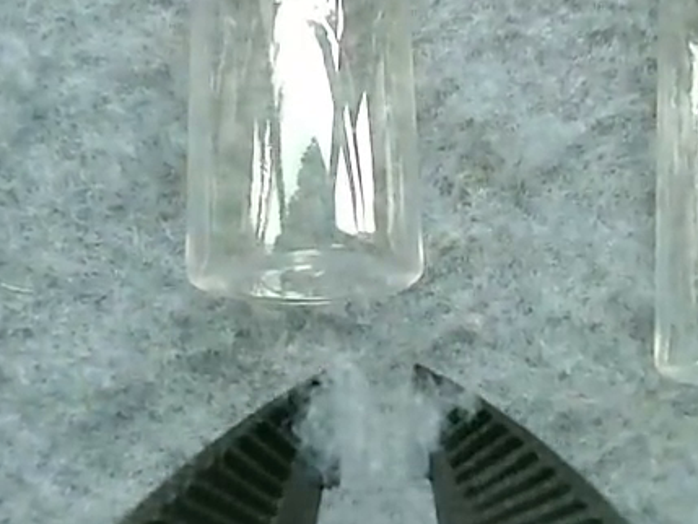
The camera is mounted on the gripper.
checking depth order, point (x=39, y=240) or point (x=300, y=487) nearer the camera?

point (x=300, y=487)

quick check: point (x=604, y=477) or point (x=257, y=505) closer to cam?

point (x=257, y=505)

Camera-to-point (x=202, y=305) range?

15.0 cm

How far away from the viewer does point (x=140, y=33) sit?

16.4 cm

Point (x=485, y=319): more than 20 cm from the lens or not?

no

